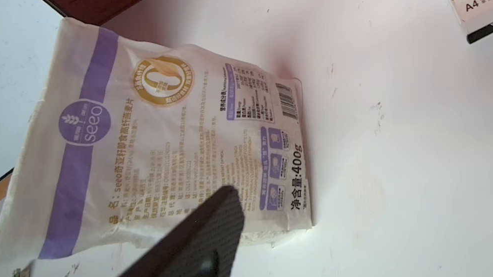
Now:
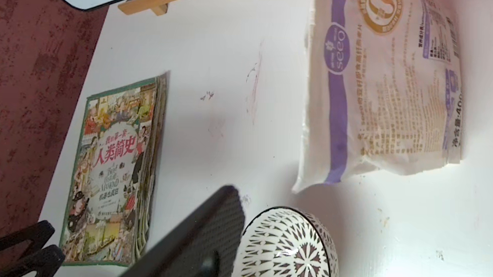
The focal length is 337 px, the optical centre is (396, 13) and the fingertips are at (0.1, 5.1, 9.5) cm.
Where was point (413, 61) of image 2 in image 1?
[214, 125]
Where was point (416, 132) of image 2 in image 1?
[203, 191]
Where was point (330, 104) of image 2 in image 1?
[60, 174]
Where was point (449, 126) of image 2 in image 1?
[275, 185]
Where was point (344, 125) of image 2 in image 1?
[82, 192]
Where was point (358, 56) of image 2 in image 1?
[125, 127]
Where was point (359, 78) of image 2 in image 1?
[122, 148]
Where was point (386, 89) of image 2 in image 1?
[167, 155]
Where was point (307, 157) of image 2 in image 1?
[5, 228]
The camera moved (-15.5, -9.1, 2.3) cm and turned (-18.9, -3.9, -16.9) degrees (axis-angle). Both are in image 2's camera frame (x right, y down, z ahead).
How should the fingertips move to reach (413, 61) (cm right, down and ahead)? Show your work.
In image 1: (214, 125)
Lens distortion: small
Corrected for the turn = (214, 125) rotated by (18.9, 3.9, 16.9) degrees = (240, -40)
Shift in x = 240 − 413 = -173 px
Pixels from centre = 240 − 396 = -156 px
Depth = (focal length × move right − pixels from centre × move ahead) / shift = (337 × (-15.5) − (-156) × 2.3) / (-173) = (-5223.5 − (-358.8)) / (-173) = -4864.7 / (-173) = 28.1 cm
Right of the camera ≈ 1.5 cm
Down from the camera ≈ 3.7 cm
Offset = (right, down, depth) − fingertips = (1.5, 3.7, 28.1) − (0.1, 5.1, 9.5) = (1.4, -1.4, 18.6) cm
Would closing now pinch that exact spot? no
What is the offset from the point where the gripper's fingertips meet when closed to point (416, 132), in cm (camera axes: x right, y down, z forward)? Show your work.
In image 1: (203, 191)
Lens distortion: small
Corrected for the turn = (203, 191) rotated by (18.9, 3.9, 16.9) degrees = (223, 13)
Shift in x = 223 − 416 = -193 px
Pixels from centre = 223 − 396 = -173 px
Depth = (focal length × move right − pixels from centre × move ahead) / shift = (337 × (-15.5) − (-173) × 2.3) / (-193) = (-5223.5 − (-397.9)) / (-193) = -4825.6 / (-193) = 25.0 cm
Right of the camera ≈ 1.5 cm
Down from the camera ≈ 8.3 cm
Offset = (right, down, depth) − fingertips = (1.5, 8.3, 25.0) − (0.1, 5.1, 9.5) = (1.4, 3.2, 15.5) cm
Would closing now pinch that exact spot? no
